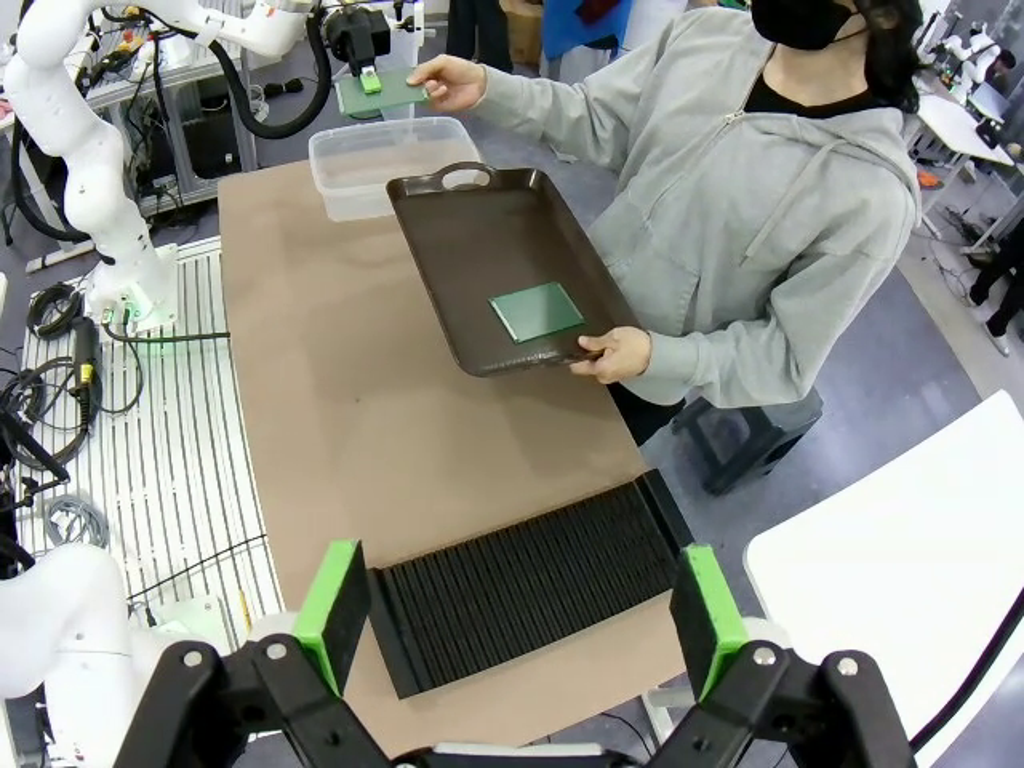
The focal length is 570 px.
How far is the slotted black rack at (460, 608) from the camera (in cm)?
80.9
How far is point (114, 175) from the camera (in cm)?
76.5
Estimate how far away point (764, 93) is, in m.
0.617
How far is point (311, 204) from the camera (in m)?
1.078
